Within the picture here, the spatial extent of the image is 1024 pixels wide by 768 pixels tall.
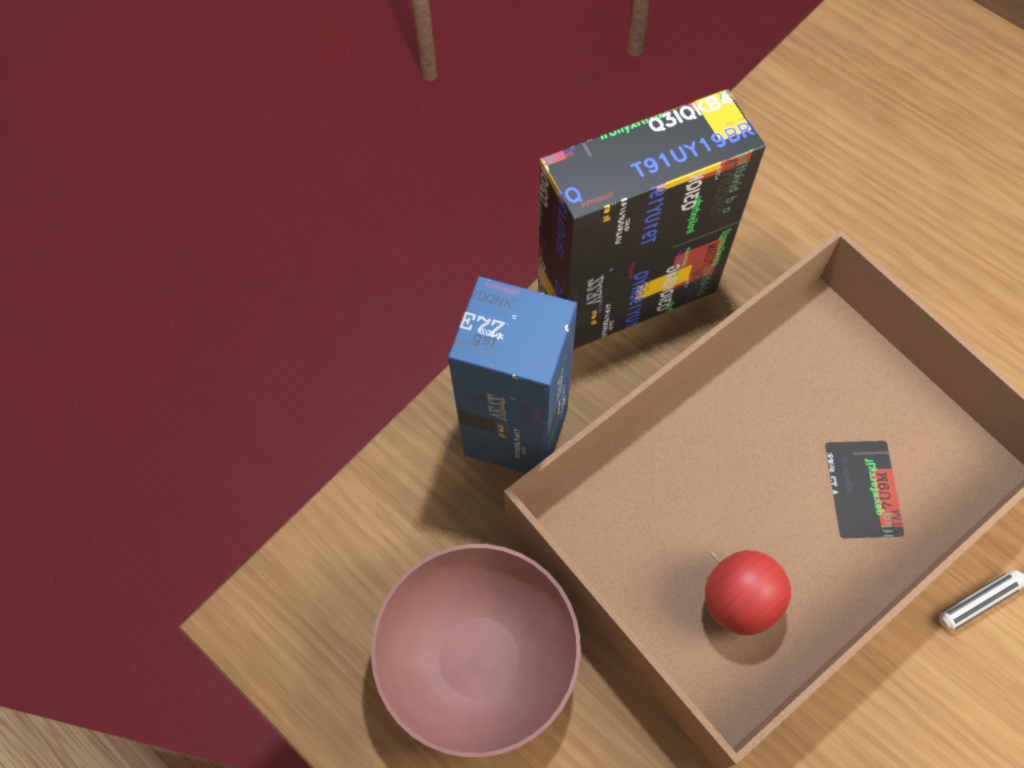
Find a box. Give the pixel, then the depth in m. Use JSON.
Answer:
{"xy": [645, 214], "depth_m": 0.770}

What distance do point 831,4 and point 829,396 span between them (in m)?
0.47

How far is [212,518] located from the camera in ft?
4.99

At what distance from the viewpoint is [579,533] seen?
86.0 centimetres

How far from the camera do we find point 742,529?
85.9 cm

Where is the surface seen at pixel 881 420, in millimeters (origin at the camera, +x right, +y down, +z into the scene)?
(326, 32, 898)

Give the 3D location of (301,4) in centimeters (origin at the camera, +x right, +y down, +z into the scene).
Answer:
(-40.0, -72.1, 193.5)

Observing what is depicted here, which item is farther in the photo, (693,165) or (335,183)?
(335,183)

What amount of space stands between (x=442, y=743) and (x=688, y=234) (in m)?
0.44

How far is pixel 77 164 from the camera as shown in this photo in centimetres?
179.0

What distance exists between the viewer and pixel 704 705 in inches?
31.56

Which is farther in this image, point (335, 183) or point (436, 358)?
point (335, 183)

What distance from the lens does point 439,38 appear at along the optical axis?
189.5 cm

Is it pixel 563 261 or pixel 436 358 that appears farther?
pixel 436 358

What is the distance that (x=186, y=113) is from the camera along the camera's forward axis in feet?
6.01

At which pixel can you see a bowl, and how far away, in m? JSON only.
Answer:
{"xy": [475, 650], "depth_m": 0.821}

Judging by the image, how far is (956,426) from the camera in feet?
2.94

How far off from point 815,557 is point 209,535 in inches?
38.08

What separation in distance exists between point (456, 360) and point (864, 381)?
1.340 feet
